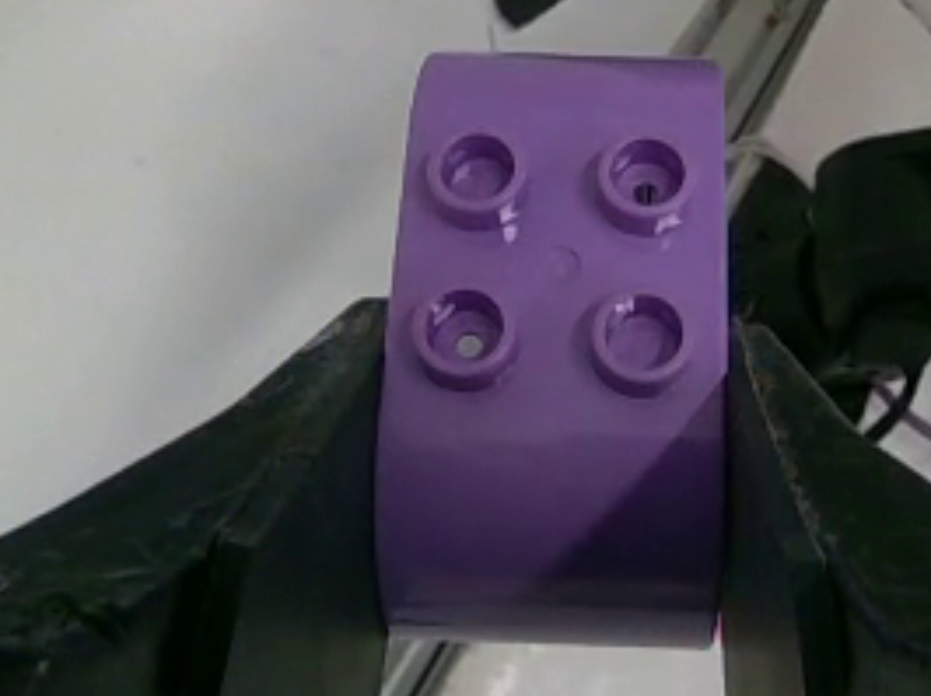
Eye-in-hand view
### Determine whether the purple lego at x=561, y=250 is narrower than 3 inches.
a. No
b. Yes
b. Yes

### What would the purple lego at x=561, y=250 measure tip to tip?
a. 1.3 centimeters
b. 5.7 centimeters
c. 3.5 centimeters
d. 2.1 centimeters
b. 5.7 centimeters

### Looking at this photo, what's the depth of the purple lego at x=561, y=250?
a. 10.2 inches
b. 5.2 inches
b. 5.2 inches

